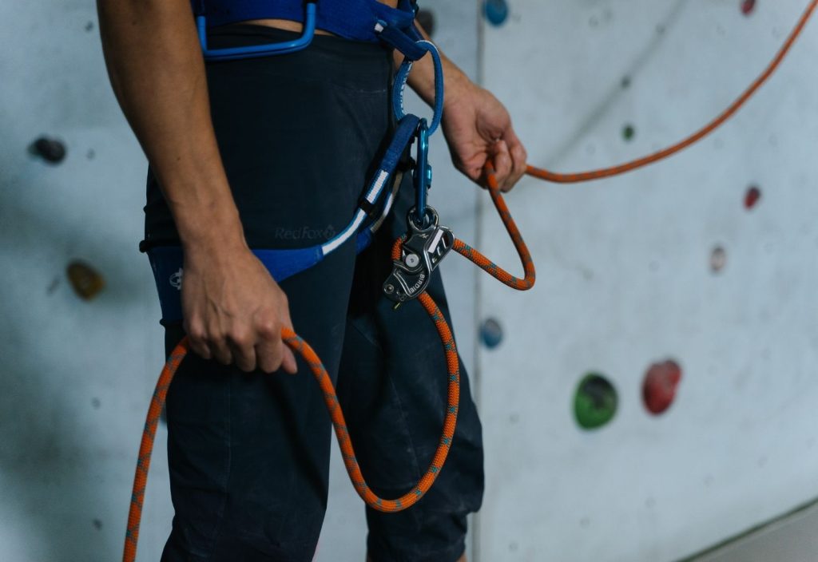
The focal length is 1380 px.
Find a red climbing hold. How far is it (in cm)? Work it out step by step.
Position in the image: (661, 385)
Endpoints: (651, 413), (670, 360)
Span in pixels = √((670 - 651)² + (413 - 360)²) = 56 px
Actual span ≈ 10.0 cm
Depth = focal length · actual span / span in pixels = 1380 · 10.0 / 56 = 246.4 cm
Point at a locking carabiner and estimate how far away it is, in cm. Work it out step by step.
Position in the image: (421, 174)
Endpoints: (420, 227), (422, 119)
Span in pixels = √((422 - 420)² + (227 - 119)²) = 108 px
Actual span ≈ 11.0 cm
Depth = focal length · actual span / span in pixels = 1380 · 11.0 / 108 = 140.6 cm
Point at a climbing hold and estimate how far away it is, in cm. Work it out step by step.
Position in the image: (594, 401)
Endpoints: (590, 429), (598, 374)
Span in pixels = √((598 - 590)² + (429 - 374)²) = 56 px
Actual span ≈ 9.6 cm
Depth = focal length · actual span / span in pixels = 1380 · 9.6 / 56 = 236.6 cm
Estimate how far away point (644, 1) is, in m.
2.270
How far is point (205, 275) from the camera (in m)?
1.249
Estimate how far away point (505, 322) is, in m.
2.158
